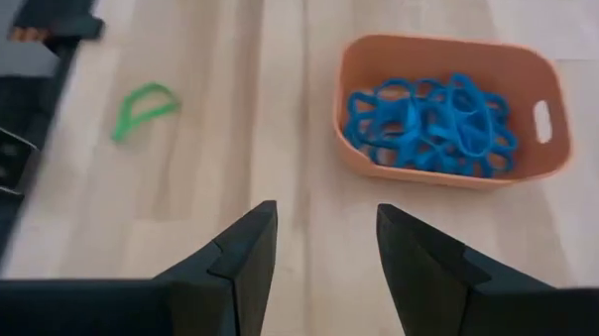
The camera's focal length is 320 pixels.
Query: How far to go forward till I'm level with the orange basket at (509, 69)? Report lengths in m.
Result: about 0.162 meters
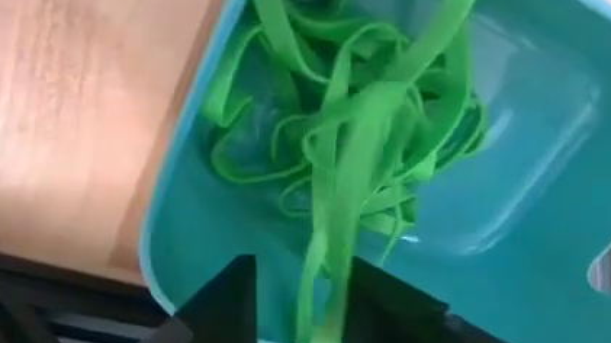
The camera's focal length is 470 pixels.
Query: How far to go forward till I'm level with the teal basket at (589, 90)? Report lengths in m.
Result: about 0.066 meters
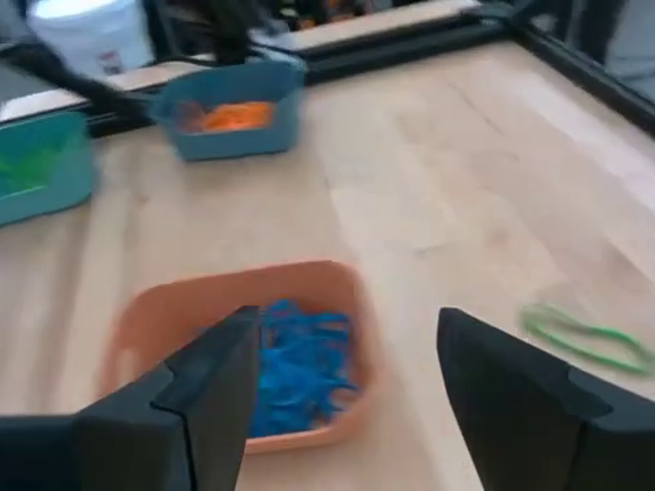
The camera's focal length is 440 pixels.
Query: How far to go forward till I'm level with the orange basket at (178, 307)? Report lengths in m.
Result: about 0.167 meters
